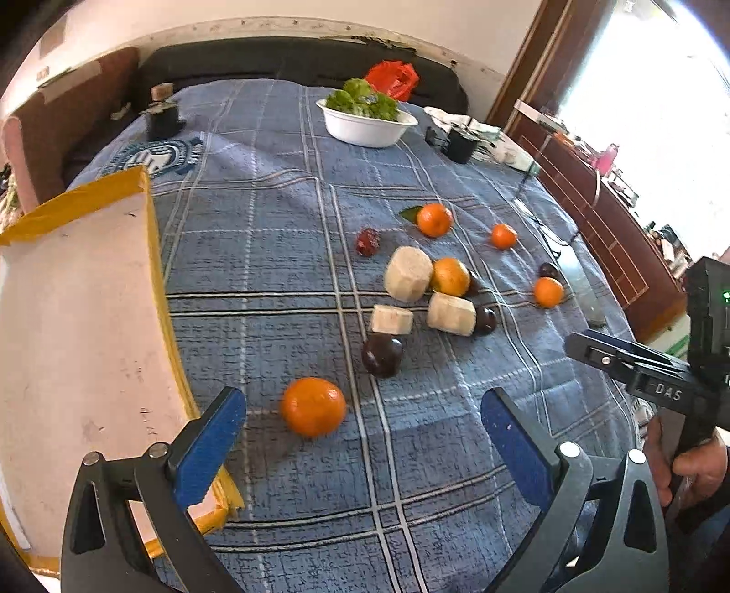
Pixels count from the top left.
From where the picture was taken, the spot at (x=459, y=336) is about 22.4 centimetres away.
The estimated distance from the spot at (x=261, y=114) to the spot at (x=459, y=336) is 46.9 centimetres.
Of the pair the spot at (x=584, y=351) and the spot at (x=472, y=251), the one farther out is the spot at (x=472, y=251).
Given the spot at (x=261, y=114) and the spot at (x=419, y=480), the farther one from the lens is the spot at (x=261, y=114).
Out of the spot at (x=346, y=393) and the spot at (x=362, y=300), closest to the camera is the spot at (x=346, y=393).
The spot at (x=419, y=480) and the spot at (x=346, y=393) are 7.5 centimetres apart.
